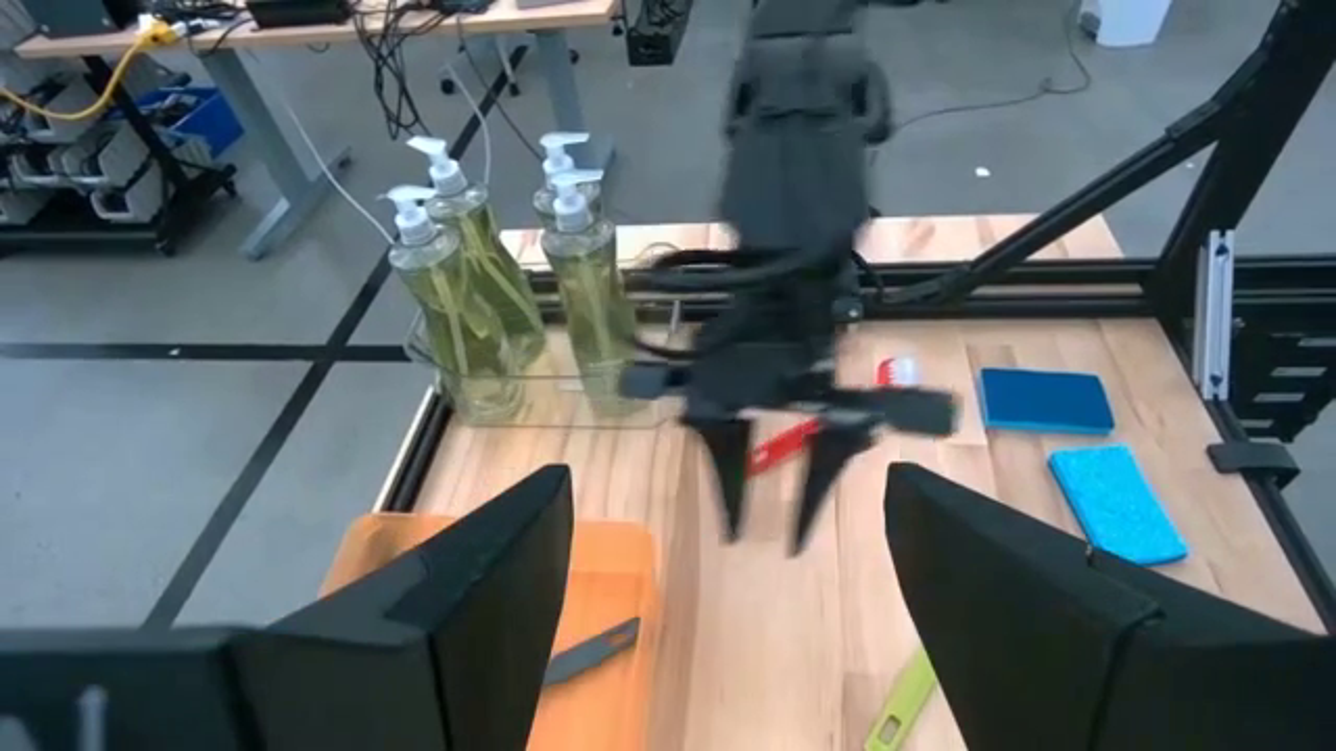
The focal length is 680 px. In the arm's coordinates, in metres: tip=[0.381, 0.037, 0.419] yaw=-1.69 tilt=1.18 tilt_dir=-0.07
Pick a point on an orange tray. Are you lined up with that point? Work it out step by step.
Orange tray: pixel (591, 718)
Going straight down, the gripper lands: below the image
Gap right in the image ≈ -0.120 m
Gap up in the image ≈ 0.126 m
Image right, in the arm's axes = (cos(yaw), sin(yaw)) = (cos(-1.69), sin(-1.69)) = (-0.119, -0.993)
Image up, in the arm's axes = (-sin(yaw), cos(yaw)) = (0.993, -0.119)
Move = gap right × image right + gap up × image up = -0.120 × (-0.119, -0.993) + 0.126 × (0.993, -0.119) = (0.139, 0.104) m
New position = tip + move = (0.381, 0.037) + (0.139, 0.104) = (0.520, 0.141) m
Distance to move = √(0.139² + 0.104²) = 0.174 m
Lined up (within 0.02 m)? 0.174 ≥ 0.02, so no
